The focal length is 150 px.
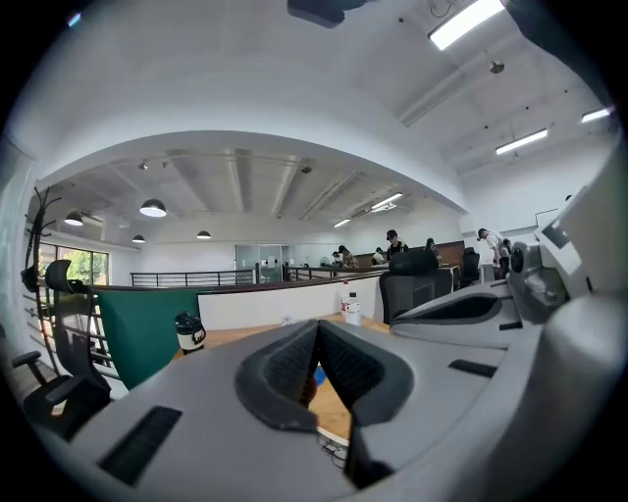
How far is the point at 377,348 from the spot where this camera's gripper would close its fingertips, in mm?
53

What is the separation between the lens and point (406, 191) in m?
3.944

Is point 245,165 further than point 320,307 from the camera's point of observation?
Yes

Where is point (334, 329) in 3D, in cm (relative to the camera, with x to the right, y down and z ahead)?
(1.5, 5.5, 9.3)

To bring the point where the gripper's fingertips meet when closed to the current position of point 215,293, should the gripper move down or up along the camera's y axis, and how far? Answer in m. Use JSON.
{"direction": "down", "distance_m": 0.194}

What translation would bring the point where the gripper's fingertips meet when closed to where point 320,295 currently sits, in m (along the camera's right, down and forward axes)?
(0.042, 0.256, 0.836)

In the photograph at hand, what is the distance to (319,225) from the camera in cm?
638.9

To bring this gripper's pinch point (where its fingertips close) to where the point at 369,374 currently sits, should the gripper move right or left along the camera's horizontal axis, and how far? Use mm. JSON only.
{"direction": "right", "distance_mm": 19}

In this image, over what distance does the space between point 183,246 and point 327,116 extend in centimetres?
634.8

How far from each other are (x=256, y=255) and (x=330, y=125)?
215.00 inches

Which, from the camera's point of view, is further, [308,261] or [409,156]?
[308,261]

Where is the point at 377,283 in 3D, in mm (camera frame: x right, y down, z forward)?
(523, 285, 1124)

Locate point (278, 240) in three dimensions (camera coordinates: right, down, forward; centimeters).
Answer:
(-144.4, -34.4, 606.0)

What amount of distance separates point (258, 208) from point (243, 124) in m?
4.796

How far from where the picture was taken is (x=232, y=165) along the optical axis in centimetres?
302.2

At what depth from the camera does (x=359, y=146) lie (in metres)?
1.354

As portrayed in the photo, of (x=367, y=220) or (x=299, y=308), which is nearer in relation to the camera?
(x=299, y=308)

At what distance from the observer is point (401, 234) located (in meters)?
4.677

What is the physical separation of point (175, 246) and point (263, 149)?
6010mm

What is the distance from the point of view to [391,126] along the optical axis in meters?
1.726

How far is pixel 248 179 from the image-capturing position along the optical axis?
12.343 ft

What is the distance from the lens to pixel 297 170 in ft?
11.552

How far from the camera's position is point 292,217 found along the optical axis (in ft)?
20.618

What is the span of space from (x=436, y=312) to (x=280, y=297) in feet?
2.733

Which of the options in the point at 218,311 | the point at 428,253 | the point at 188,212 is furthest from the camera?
the point at 188,212

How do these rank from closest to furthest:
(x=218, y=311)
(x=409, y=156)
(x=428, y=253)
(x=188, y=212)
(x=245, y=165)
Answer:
(x=218, y=311)
(x=428, y=253)
(x=409, y=156)
(x=245, y=165)
(x=188, y=212)

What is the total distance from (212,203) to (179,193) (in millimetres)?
1183
